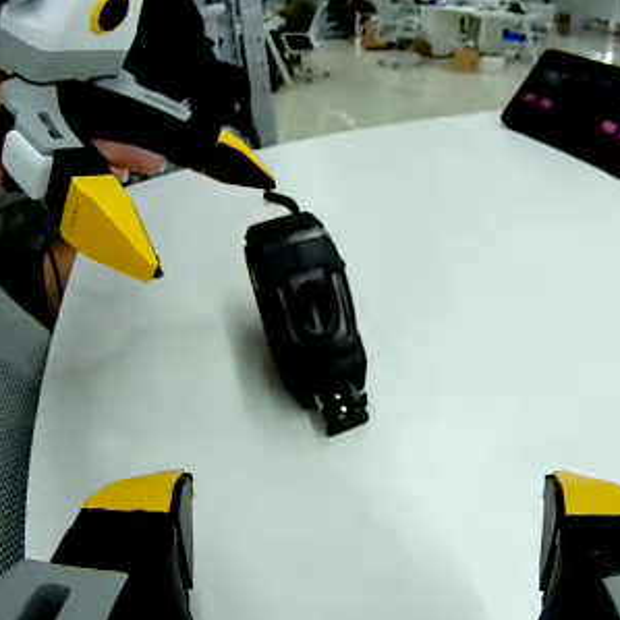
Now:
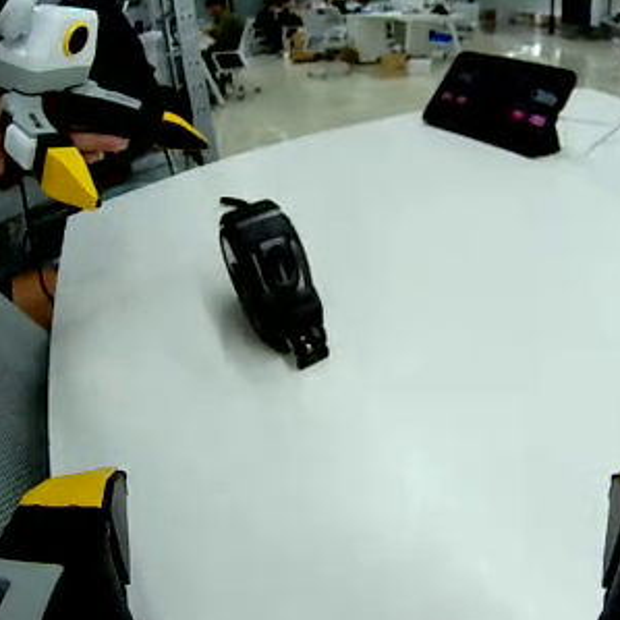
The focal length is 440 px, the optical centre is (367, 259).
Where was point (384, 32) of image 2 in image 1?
[458, 26]
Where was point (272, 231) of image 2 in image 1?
[308, 261]
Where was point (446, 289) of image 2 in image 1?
[523, 345]
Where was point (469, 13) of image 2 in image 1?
[544, 14]
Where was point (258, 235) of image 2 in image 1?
[289, 264]
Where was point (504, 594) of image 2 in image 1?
out of view
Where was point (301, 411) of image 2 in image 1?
[324, 495]
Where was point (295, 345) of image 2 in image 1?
[326, 405]
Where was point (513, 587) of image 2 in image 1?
out of view
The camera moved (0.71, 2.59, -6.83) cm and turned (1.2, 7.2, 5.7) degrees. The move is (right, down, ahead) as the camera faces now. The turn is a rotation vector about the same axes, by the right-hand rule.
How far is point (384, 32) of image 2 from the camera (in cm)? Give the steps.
In image 1: (458, 26)
Lens distortion: too large to triangulate
Estimated depth ≈ 412.5 cm
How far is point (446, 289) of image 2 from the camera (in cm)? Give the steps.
In image 1: (523, 345)
Lens distortion: too large to triangulate
Estimated depth ≈ 32.3 cm
